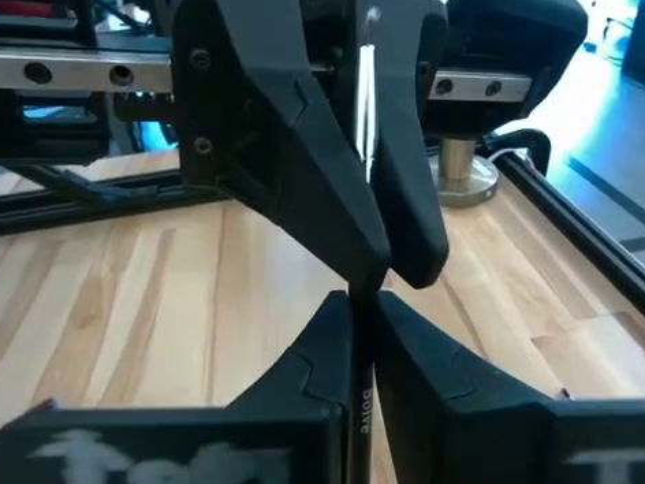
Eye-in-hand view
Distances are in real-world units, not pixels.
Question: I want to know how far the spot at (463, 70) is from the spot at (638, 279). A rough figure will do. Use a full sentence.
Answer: The distance separating the spot at (463, 70) and the spot at (638, 279) is roughly 314 mm.

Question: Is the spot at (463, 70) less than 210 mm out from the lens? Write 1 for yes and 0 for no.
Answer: 1

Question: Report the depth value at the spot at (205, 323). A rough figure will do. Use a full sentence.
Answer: In this image, the depth of the spot at (205, 323) is roughly 397 mm.

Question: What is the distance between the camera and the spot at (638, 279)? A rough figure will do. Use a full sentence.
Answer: Along the camera's viewing axis, the spot at (638, 279) is 363 mm out.

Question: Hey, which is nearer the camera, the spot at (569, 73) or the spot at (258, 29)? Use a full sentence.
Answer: Between the spot at (569, 73) and the spot at (258, 29), the one that comes first in depth is the spot at (258, 29).

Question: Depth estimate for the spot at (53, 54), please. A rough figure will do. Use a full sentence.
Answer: The range from the camera to the spot at (53, 54) is 114 mm.

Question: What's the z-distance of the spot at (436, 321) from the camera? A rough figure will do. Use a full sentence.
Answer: The camera is separated from the spot at (436, 321) by 370 mm.

